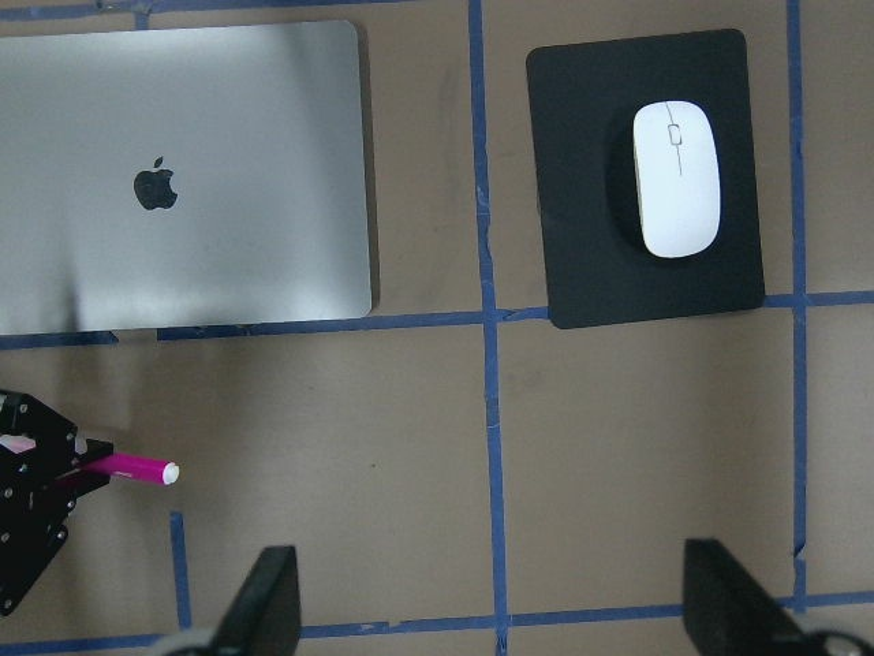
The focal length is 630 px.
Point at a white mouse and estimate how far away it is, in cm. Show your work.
Position in the image: (675, 149)
Opposite edges: (670, 101), (684, 255)
Size in pixels = sqrt((684 - 670)^2 + (255 - 101)^2) = 155 px
Physical size ≈ 10.9 cm
Depth = focal length * physical size / size in pixels = 630 * 10.9 / 155 = 44.3 cm
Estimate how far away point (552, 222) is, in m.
0.467
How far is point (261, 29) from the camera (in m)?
0.446
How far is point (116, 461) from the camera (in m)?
0.412
